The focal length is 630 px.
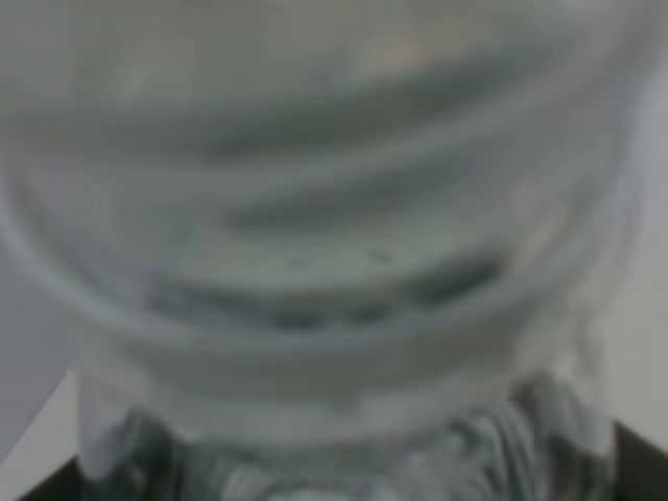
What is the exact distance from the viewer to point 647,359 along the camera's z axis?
0.252 metres

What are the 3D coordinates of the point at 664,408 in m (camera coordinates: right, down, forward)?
(0.125, 0.061, 0.242)

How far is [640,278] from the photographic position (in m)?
0.264

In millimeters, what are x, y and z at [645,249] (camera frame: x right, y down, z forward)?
(130, 1, 266)

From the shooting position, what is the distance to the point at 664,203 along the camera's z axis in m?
0.267

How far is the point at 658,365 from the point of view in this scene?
0.816 feet

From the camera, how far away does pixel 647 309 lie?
0.258 metres

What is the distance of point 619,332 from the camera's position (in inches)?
10.36

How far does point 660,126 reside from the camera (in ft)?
0.916

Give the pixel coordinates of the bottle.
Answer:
(334, 261)

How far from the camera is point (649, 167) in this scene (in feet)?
0.907
